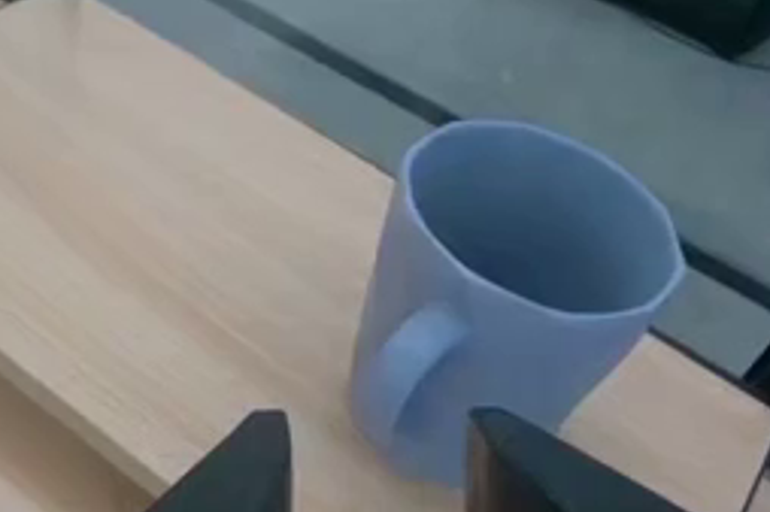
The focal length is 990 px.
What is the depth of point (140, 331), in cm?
36.0
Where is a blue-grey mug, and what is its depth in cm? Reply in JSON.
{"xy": [532, 256], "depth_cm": 34.0}
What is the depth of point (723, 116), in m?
2.387
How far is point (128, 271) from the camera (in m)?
0.381
